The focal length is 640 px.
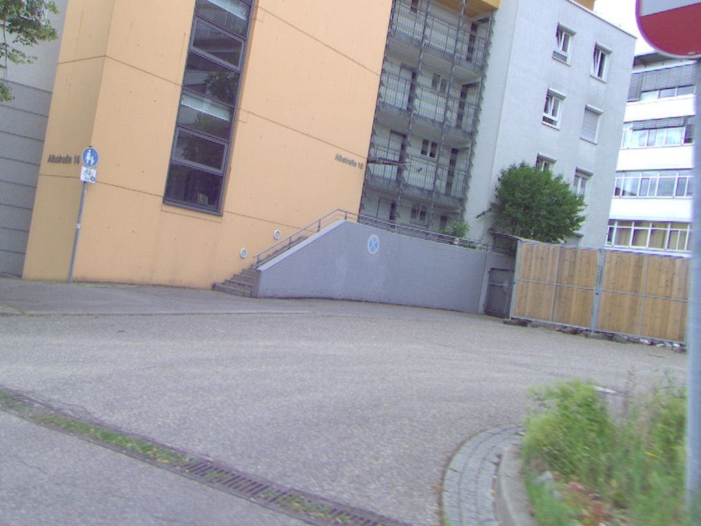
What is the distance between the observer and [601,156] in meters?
30.8

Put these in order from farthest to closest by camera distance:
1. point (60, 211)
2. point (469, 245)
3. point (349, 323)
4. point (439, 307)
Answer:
point (469, 245) → point (439, 307) → point (60, 211) → point (349, 323)

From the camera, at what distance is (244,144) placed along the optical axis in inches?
678

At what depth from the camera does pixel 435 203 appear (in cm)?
2622

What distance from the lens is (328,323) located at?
12.4 metres

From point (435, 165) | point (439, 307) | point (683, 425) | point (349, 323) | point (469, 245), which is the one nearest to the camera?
point (683, 425)

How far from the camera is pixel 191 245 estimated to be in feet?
53.2

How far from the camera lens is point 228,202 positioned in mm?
17082

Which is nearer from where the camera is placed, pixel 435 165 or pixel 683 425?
pixel 683 425

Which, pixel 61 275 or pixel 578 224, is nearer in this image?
pixel 61 275

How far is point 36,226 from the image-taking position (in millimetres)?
14760

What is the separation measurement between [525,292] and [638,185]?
1662 inches

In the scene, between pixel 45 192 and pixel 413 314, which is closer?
pixel 45 192

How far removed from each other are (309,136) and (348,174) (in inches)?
89.8

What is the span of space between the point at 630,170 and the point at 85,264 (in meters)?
44.6

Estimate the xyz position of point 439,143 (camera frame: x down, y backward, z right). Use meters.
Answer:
(-5.00, -28.48, 3.77)

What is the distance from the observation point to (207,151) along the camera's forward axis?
71.9 feet

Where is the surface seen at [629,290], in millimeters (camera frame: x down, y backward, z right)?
(635, -16883, 6768)

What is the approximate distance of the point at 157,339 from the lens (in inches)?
323

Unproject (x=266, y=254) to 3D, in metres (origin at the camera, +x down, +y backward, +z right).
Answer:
(-0.24, -18.40, -2.44)

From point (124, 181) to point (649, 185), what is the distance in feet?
141

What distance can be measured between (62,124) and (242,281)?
602 cm

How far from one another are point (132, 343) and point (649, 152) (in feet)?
158
